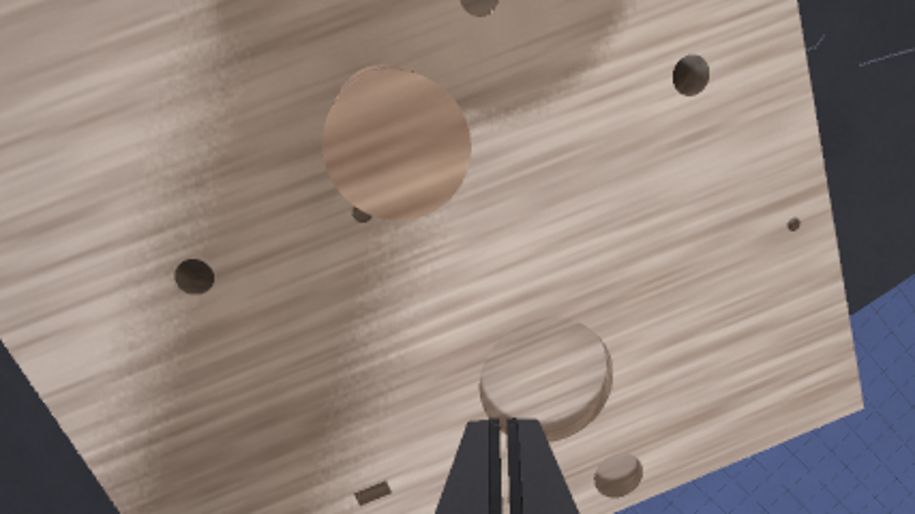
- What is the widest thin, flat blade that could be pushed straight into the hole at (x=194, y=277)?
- 9 millimetres.
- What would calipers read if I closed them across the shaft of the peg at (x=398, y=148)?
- 25 millimetres.
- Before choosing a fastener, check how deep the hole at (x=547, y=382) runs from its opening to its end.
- 7 millimetres.
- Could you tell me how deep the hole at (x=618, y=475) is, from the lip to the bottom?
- 6 millimetres.
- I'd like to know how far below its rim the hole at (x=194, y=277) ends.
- 16 millimetres.
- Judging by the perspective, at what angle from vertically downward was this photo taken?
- 17 degrees.
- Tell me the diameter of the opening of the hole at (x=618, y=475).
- 16 millimetres.
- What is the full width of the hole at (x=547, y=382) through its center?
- 40 millimetres.
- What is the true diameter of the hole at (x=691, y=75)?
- 10 millimetres.
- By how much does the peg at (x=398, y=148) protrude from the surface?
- 63 millimetres.
